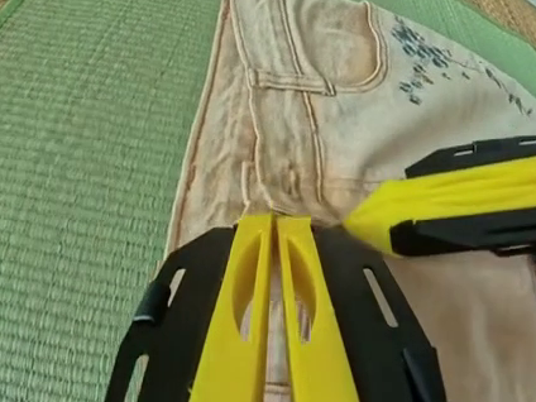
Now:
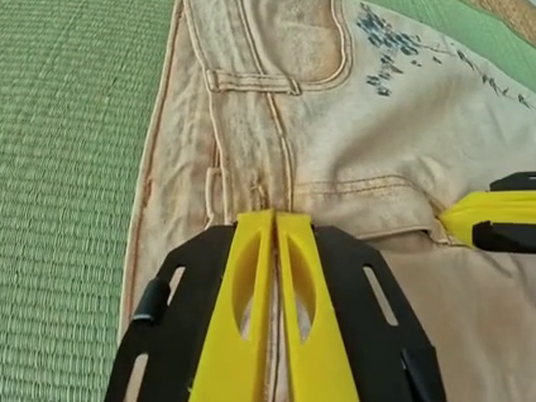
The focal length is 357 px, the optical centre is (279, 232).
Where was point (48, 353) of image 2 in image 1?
[85, 321]
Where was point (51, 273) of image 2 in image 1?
[93, 247]
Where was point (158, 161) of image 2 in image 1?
[202, 149]
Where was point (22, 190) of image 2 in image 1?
[69, 167]
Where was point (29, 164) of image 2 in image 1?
[78, 144]
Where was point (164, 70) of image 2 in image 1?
[211, 66]
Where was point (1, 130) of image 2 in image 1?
[52, 110]
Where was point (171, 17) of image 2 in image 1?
[217, 17]
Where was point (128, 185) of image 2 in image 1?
[172, 170]
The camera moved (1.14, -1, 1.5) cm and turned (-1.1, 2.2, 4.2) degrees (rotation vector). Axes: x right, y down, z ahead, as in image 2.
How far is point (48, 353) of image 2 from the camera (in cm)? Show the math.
In image 1: (85, 321)
Lens distortion: too large to triangulate
Estimated depth: about 16.0 cm
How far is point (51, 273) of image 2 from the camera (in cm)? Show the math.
In image 1: (93, 247)
Lens distortion: too large to triangulate
Estimated depth: about 17.6 cm
